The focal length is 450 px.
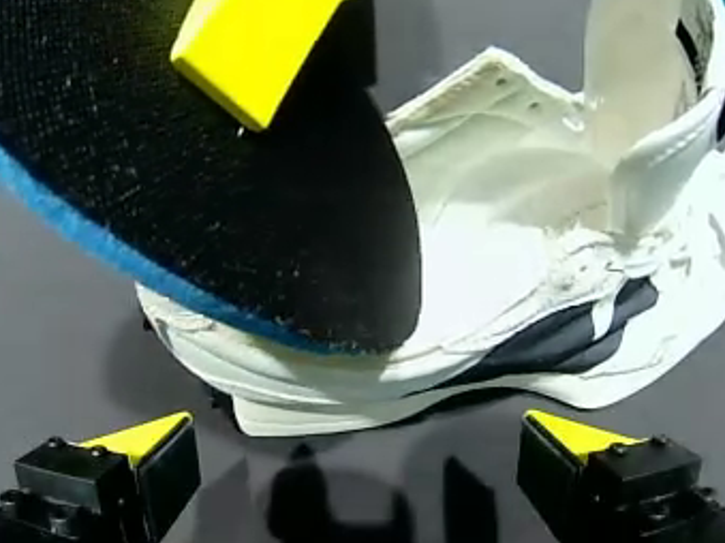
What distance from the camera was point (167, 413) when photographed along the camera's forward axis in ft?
0.639

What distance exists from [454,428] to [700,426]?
0.132 metres

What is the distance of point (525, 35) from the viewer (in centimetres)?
32.8

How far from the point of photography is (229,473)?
181mm

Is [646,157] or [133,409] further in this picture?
[133,409]

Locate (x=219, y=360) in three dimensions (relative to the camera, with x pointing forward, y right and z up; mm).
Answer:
(123, -41, -25)

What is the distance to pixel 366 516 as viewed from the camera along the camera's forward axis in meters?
0.170

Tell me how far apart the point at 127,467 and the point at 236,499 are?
119mm

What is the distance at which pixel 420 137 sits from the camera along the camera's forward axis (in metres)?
0.147

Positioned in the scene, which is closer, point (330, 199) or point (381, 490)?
point (330, 199)

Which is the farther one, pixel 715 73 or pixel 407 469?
pixel 407 469

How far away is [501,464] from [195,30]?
7.44 inches

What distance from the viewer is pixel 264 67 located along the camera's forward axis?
0.067 meters

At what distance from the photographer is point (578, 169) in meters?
0.153

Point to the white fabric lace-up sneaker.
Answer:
(520, 249)

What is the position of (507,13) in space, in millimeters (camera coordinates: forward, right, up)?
(346, 132, 231)

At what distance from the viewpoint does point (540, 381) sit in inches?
6.85
